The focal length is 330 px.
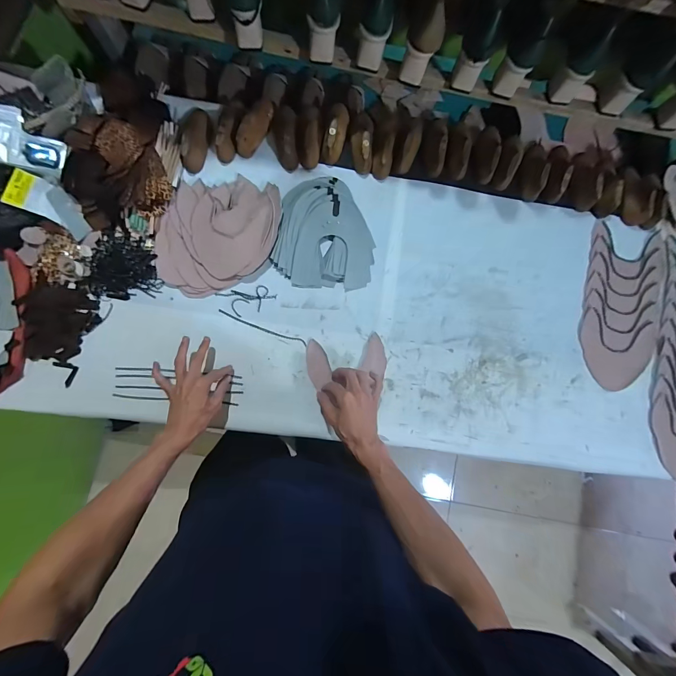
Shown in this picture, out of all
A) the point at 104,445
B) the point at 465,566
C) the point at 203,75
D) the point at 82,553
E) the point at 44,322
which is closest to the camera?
the point at 82,553

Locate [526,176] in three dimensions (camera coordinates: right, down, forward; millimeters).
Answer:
(423, -363, 737)

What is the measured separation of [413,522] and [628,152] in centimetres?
117.1

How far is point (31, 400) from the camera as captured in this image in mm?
609

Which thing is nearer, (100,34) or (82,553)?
(82,553)

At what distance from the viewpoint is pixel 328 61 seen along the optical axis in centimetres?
62.5

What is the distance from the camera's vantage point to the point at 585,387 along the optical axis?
702 millimetres

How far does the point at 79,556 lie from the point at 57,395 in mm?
409

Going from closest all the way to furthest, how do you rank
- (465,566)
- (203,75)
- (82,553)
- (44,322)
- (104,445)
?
1. (82,553)
2. (465,566)
3. (44,322)
4. (203,75)
5. (104,445)

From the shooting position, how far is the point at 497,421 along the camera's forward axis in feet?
2.232

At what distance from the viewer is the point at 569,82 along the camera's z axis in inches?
24.70

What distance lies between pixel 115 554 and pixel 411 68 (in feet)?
2.858

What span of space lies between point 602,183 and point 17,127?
1195mm

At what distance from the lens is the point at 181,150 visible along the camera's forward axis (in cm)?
66.1

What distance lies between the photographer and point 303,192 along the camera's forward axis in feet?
2.091

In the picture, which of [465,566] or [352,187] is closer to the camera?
[465,566]

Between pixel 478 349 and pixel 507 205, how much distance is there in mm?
343

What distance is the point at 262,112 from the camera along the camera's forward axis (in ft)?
2.276

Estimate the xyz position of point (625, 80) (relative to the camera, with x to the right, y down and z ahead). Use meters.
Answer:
(0.551, -0.492, 0.628)

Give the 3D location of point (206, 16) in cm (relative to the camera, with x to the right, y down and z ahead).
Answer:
(-24.3, -59.3, 60.5)

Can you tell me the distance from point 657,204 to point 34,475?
1541mm

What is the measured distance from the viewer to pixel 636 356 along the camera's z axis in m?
0.716

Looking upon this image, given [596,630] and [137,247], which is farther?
[596,630]
